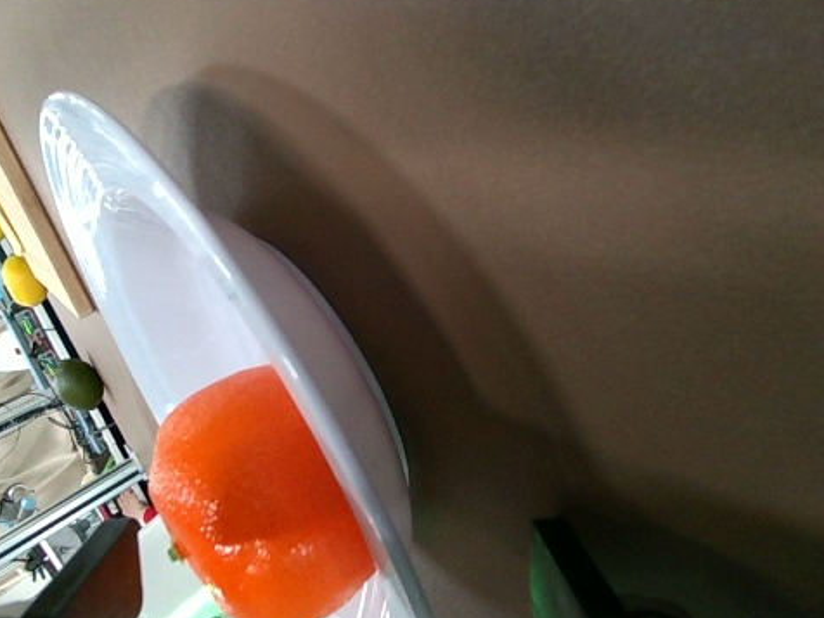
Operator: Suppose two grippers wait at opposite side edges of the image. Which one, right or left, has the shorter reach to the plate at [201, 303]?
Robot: Left
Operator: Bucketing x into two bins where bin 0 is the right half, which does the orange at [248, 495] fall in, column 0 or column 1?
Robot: Column 1
